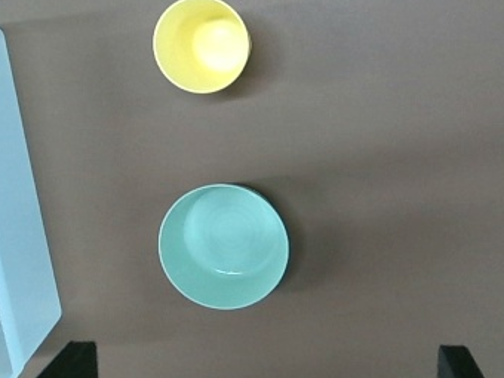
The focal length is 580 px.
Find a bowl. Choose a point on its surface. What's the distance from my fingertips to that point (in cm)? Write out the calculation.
Where the fingertips would meet: at (270, 354), depth ≈ 16.4 cm
Bowl: at (224, 246), depth ≈ 57.1 cm
Forward = object depth - fingertip depth = 57.1 - 16.4 = 40.7 cm
Right of the fingertips ≈ -7.2 cm
Down from the fingertips ≈ 4.7 cm
Distance = √(forward² + right² + down²) = √(40.7² + (-7.2)² + 4.7²) = 41.6 cm
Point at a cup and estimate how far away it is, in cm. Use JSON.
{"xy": [202, 45], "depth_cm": 52.5}
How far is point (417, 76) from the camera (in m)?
0.532
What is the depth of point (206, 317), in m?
0.590
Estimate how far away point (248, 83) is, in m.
0.542
